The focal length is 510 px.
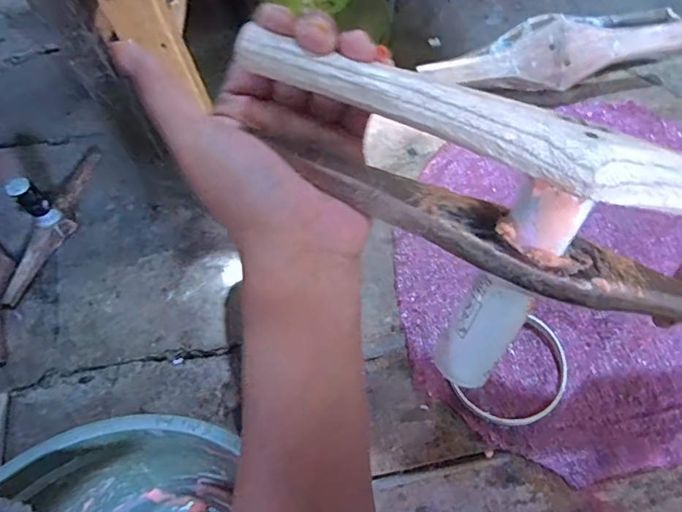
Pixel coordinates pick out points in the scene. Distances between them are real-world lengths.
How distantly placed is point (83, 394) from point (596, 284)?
0.75 m

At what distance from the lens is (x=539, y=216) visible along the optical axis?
226 millimetres

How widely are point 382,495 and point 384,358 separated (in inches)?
3.88

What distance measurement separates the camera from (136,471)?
63.6cm

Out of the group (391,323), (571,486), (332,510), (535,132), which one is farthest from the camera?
(391,323)

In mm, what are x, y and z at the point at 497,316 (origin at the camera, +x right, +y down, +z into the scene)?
(82, 32, 257)

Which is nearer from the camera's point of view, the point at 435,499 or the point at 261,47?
the point at 261,47

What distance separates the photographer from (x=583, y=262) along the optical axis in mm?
240

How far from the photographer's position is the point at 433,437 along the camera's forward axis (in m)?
0.36

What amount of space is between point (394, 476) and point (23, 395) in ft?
2.08

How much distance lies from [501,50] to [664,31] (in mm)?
161

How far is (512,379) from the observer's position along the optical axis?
377 millimetres

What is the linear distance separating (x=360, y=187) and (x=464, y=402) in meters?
0.21

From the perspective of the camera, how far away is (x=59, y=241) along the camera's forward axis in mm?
921

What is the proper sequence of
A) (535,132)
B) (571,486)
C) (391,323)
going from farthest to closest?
(391,323), (571,486), (535,132)

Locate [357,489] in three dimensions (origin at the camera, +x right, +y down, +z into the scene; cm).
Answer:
(1.0, 11.4, 24.7)

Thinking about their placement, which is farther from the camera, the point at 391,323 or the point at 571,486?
the point at 391,323

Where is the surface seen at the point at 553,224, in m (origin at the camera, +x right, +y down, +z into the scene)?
(0.100, -0.014, 0.228)

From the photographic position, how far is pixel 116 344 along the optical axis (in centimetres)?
80.4

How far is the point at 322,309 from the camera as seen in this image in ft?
0.75

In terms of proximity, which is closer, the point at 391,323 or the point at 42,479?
the point at 391,323

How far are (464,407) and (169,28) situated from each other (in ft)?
1.74

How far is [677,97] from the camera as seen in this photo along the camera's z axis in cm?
50.5
